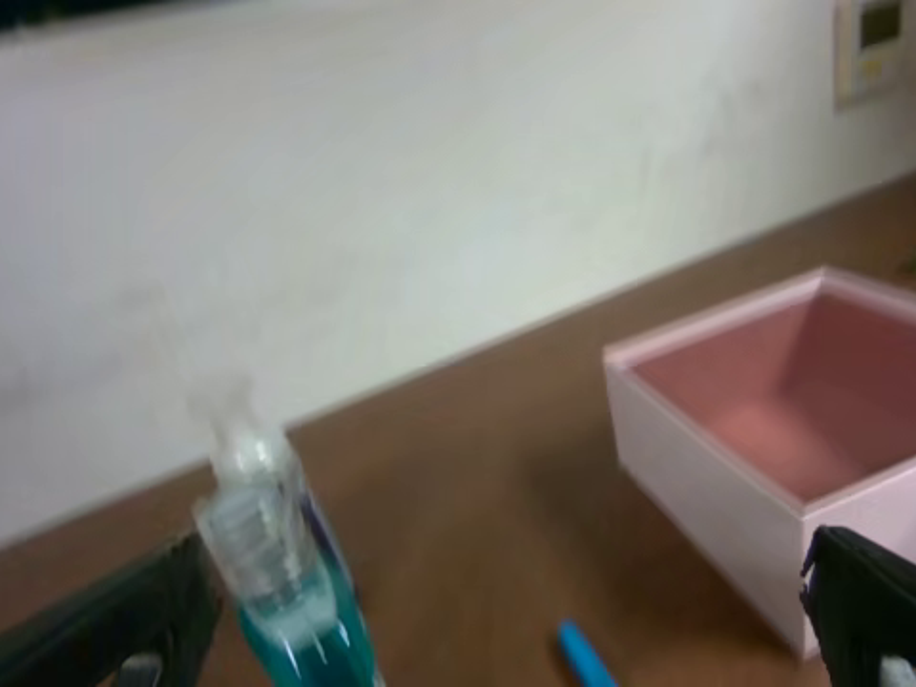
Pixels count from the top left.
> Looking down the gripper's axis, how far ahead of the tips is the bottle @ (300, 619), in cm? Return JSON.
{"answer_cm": 7.6}
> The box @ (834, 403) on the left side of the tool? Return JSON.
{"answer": false}
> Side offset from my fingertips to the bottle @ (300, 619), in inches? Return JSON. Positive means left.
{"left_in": 2.9}
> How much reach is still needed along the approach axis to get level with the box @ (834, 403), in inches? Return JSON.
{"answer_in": 13.1}
